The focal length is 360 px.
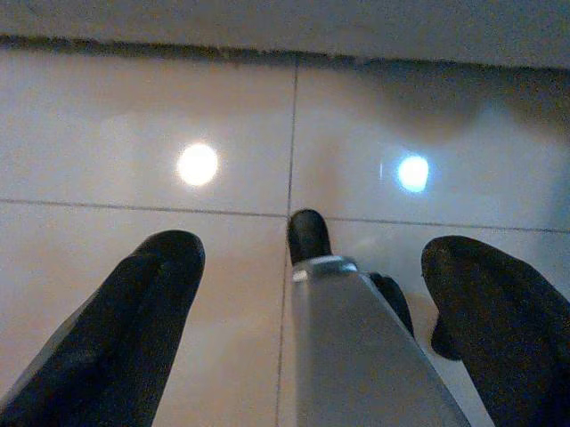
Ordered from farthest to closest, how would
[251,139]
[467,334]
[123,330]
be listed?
[251,139] → [467,334] → [123,330]

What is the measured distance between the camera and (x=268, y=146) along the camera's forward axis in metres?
0.60

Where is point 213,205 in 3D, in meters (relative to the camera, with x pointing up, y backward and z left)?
(0.010, -0.606, 0.121)

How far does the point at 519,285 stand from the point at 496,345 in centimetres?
1.3

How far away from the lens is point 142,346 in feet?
0.22

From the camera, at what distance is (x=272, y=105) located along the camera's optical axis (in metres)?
0.60

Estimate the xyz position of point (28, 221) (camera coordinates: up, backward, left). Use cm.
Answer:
(-1.7, -60.0, 43.1)

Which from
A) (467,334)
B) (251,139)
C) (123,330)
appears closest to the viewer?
(123,330)

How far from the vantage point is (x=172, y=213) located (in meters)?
0.61

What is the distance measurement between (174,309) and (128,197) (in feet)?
1.90

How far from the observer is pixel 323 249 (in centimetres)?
59.9

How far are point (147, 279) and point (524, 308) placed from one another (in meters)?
0.07

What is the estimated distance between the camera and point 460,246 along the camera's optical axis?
0.09 metres

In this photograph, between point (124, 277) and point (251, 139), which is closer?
point (124, 277)

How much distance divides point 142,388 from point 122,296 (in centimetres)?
1.8

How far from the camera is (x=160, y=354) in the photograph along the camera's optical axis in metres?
0.08

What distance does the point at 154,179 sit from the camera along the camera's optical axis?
60.3 cm

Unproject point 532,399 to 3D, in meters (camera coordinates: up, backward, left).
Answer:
(-0.034, -0.064, -0.045)

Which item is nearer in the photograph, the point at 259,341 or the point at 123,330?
the point at 123,330

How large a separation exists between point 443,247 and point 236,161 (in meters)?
0.53

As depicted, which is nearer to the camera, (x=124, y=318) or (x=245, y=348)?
(x=124, y=318)

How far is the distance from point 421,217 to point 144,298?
598mm

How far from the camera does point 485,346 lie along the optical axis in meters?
0.08
